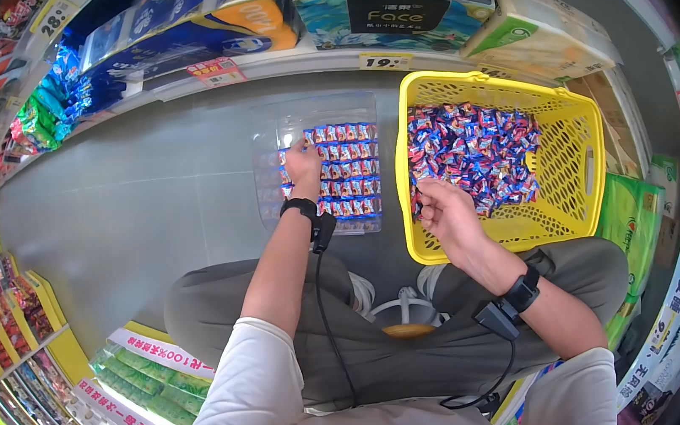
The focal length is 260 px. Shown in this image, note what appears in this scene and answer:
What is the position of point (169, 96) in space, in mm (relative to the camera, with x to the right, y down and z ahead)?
(-414, -290, 489)

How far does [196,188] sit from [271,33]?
50.2 cm

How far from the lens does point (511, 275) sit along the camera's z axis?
254 millimetres

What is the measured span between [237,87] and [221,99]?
0.06m

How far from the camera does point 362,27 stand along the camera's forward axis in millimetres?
329

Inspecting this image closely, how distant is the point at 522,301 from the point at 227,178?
0.69 meters

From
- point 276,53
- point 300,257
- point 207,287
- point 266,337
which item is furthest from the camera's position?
point 276,53

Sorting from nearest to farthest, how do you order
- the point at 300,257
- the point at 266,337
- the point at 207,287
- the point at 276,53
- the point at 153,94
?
1. the point at 266,337
2. the point at 207,287
3. the point at 300,257
4. the point at 276,53
5. the point at 153,94

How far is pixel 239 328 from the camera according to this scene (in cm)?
25.3

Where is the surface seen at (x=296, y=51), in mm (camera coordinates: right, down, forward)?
(-80, -313, 428)

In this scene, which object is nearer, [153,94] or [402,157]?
[402,157]

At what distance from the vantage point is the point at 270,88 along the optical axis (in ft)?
1.98

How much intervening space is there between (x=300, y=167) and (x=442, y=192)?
0.27 metres

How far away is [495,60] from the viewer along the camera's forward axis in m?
0.37

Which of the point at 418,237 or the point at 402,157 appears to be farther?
the point at 418,237

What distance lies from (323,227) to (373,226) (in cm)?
22.3

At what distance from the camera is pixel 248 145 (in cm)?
62.3

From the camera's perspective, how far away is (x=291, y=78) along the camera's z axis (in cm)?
59.7

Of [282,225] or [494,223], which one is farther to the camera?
[494,223]

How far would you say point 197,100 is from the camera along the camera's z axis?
0.59 metres

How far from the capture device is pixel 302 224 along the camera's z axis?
382mm

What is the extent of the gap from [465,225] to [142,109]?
89.1 centimetres

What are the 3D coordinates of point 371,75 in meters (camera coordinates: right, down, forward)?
(0.082, -0.348, 0.589)
